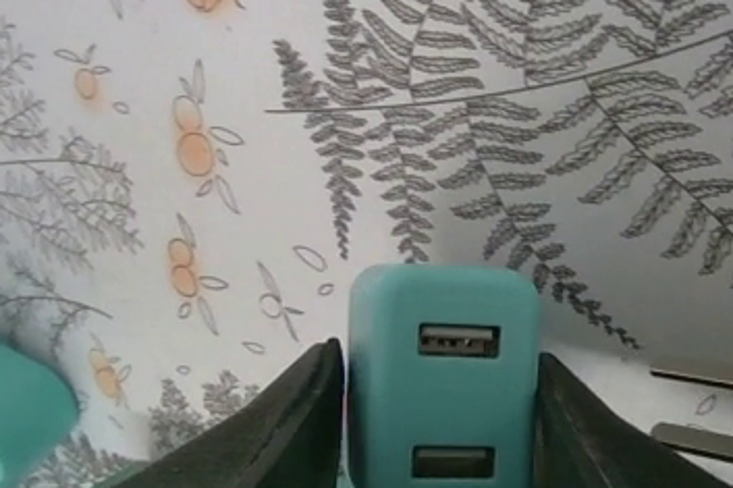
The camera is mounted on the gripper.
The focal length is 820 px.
- gripper tip distance to the teal plug at (439, 401) (centimeters): 2
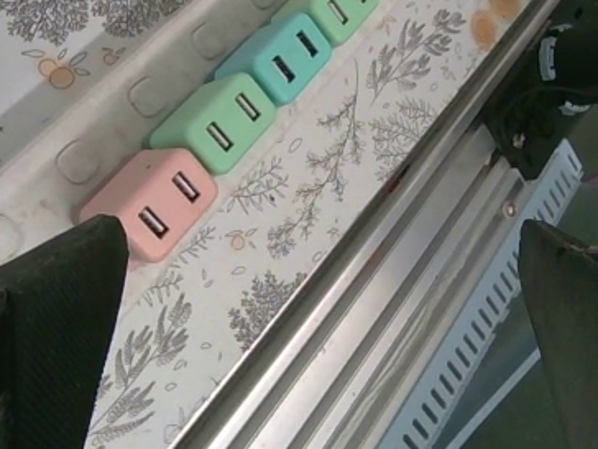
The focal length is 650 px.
- gripper tip distance to the pink plug at (160, 203) (centimeters): 10
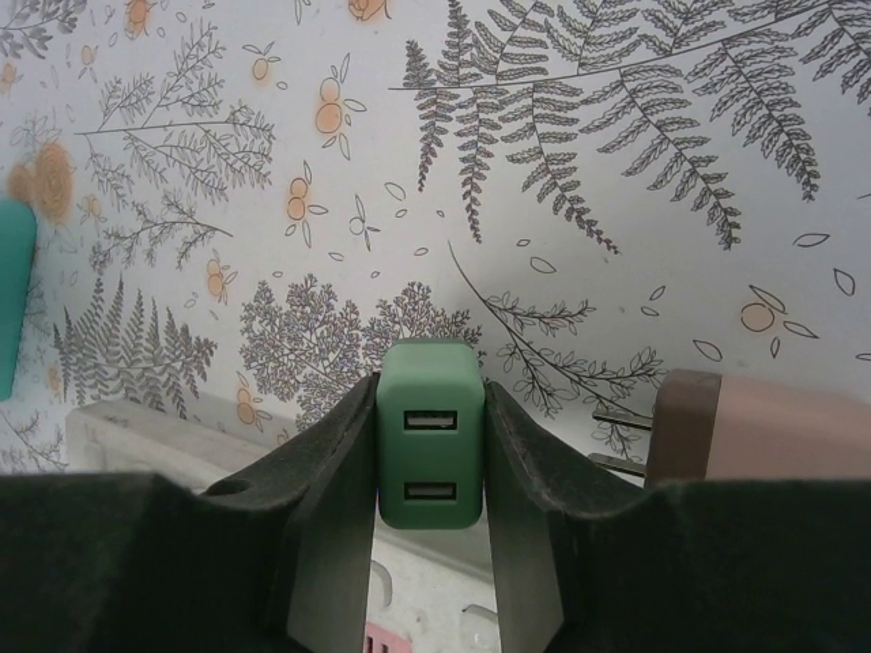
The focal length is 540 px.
- gripper tip distance to the brown plug at (721, 429) (centimeters): 7
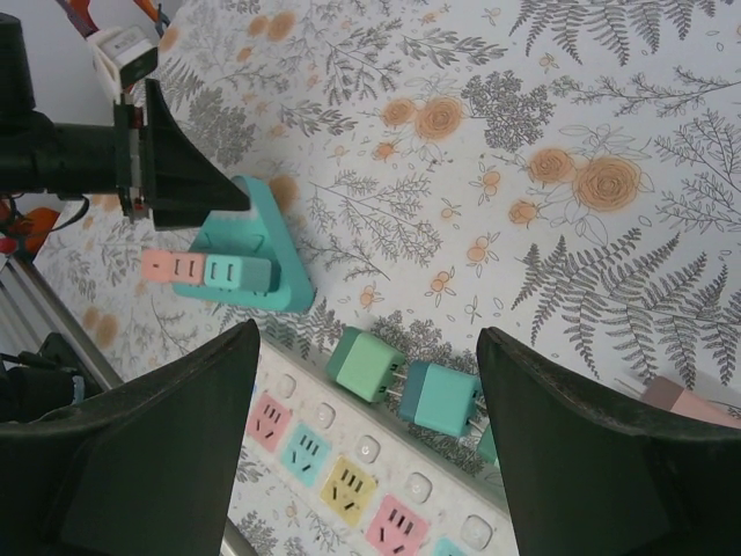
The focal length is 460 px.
- gripper tip distance to the pink plug at (174, 269) (centimeters): 28
